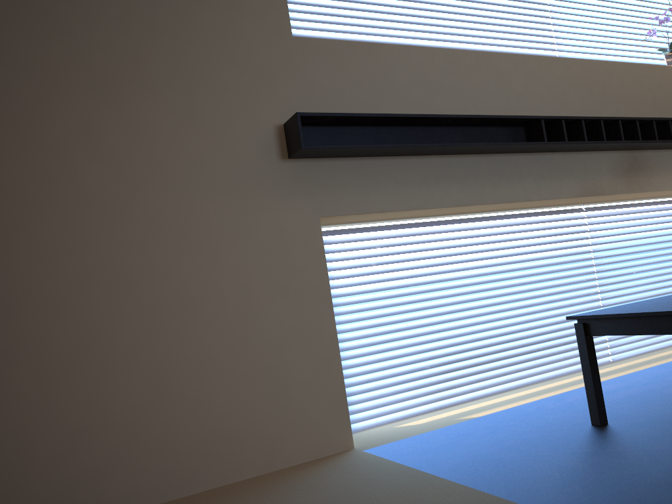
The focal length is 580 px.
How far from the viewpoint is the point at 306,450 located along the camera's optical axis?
332 cm

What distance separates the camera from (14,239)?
2.79m

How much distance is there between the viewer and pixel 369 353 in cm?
397

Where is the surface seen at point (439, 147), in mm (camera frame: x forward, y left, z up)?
(3769, -670, 777)

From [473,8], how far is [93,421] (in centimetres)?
416

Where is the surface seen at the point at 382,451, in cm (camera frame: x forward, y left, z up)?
(328, -26, -104)

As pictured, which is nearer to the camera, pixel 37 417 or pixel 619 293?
pixel 37 417

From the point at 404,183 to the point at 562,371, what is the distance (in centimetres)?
219

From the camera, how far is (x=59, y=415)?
2.79 meters

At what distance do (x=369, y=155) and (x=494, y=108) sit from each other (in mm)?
1192

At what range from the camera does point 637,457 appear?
2.57 m

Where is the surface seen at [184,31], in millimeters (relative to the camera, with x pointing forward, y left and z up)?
(3293, 856, 1337)

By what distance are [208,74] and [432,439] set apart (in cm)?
247

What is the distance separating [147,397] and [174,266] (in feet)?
2.28

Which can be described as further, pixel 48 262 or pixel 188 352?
pixel 188 352

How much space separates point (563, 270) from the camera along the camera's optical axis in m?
4.87

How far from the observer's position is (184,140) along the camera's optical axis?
10.6ft

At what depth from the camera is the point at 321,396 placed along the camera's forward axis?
3.40 meters

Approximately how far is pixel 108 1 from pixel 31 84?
631mm

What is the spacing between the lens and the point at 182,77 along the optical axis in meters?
3.26

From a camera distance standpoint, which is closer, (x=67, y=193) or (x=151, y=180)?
(x=67, y=193)

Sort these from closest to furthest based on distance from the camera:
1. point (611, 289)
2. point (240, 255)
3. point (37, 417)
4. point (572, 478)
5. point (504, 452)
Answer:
1. point (572, 478)
2. point (37, 417)
3. point (504, 452)
4. point (240, 255)
5. point (611, 289)

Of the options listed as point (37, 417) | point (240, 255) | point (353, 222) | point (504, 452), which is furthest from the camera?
point (353, 222)
